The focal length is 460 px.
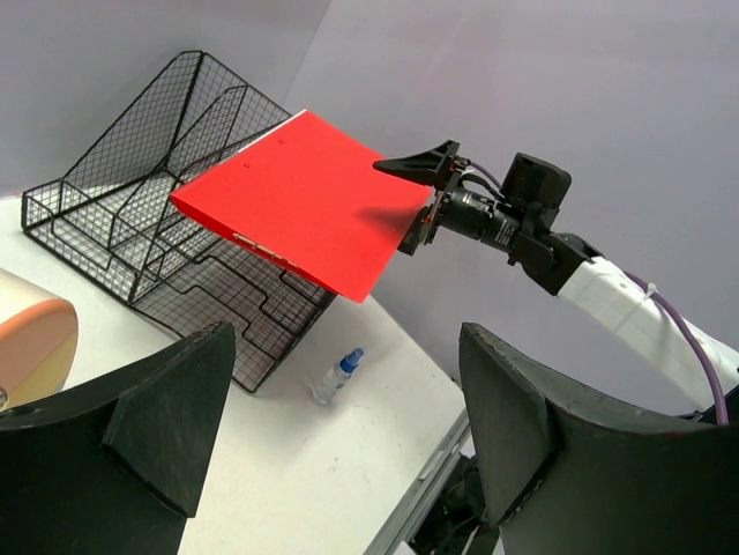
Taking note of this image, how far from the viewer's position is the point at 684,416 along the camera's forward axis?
677 mm

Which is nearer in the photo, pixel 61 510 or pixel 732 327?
pixel 61 510

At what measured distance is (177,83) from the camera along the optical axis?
741 mm

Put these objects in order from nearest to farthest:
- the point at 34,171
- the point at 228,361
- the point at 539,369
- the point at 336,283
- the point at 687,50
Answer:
the point at 539,369, the point at 228,361, the point at 336,283, the point at 687,50, the point at 34,171

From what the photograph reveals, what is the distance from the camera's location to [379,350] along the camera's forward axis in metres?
0.85

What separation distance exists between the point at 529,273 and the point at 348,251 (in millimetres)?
217

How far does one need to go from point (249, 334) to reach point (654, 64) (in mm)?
709

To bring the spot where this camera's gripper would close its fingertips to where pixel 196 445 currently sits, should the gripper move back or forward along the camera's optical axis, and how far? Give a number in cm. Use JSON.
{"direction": "back", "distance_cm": 3.1}

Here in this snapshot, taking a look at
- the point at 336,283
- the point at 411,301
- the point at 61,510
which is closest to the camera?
the point at 61,510

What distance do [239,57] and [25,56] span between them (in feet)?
1.11

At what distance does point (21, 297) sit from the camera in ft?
1.04

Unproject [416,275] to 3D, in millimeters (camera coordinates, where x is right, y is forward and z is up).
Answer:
(113, 928, 12)

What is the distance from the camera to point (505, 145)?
767 millimetres

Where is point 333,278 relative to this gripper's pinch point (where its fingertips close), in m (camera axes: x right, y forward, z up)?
(-0.025, 0.344, 0.021)

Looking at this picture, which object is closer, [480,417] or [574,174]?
[480,417]

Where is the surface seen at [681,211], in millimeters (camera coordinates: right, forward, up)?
(473, 660, 104)

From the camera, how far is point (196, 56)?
0.73m

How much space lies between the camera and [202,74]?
766mm

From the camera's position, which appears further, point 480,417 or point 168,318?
point 168,318

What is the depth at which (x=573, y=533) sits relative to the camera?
72mm

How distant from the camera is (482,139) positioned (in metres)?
0.79

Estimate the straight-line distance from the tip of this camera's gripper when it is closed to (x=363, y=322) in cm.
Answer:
73.0

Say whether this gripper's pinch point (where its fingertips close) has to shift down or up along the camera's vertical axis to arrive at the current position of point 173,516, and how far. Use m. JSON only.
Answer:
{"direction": "down", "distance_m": 0.038}

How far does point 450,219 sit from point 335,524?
1.378 ft

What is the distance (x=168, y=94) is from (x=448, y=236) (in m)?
0.55

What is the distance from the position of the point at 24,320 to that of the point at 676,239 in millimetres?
799

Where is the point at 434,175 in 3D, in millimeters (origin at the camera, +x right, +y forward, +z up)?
(87, 534, 125)
